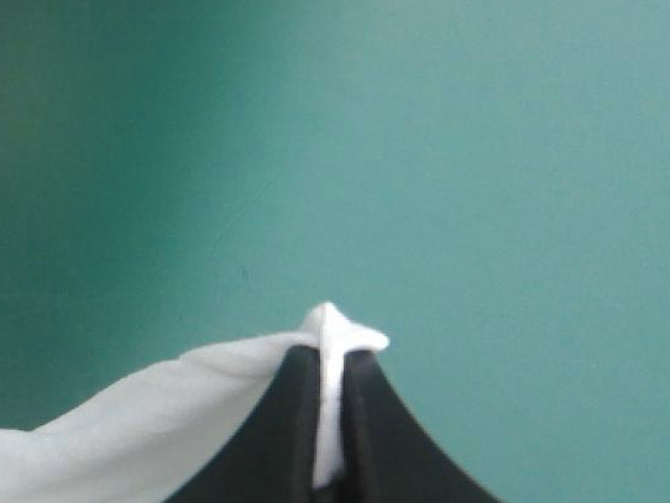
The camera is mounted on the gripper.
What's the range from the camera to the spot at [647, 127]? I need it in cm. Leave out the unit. 44.8
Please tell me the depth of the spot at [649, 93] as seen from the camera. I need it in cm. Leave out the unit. 45.9
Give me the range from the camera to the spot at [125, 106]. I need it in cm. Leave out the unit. 41.3
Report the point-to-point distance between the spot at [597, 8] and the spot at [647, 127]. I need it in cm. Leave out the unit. 11.0
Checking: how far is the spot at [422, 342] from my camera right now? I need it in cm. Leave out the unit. 37.7
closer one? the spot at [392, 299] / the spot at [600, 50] spot at [392, 299]
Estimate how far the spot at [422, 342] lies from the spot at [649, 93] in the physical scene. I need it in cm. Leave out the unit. 26.3
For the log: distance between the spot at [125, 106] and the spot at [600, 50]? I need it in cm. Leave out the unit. 35.4
